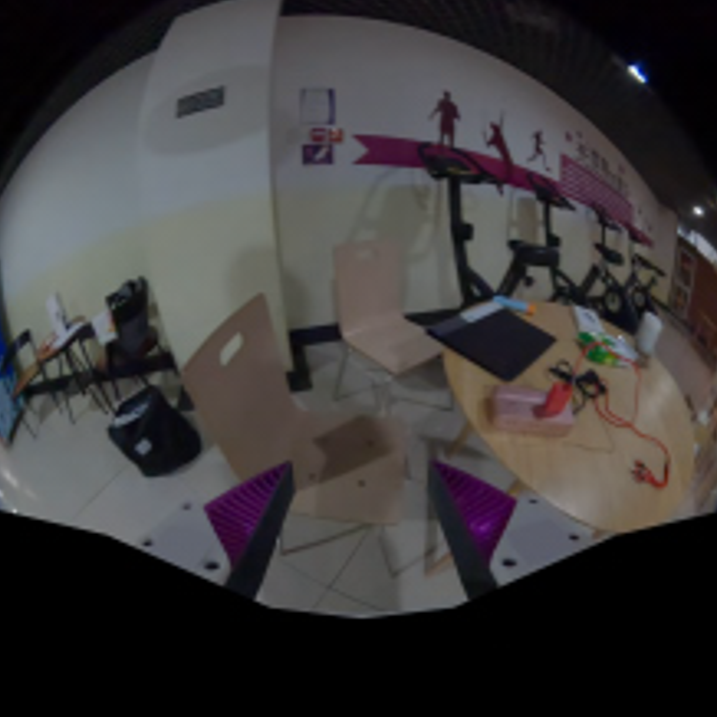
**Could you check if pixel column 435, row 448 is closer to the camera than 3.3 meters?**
Yes

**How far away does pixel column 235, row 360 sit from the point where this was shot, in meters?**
Approximately 0.633 meters

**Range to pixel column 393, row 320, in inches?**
Approximately 61.1 inches

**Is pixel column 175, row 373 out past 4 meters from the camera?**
No

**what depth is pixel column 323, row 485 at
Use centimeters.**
Approximately 74.7 centimeters

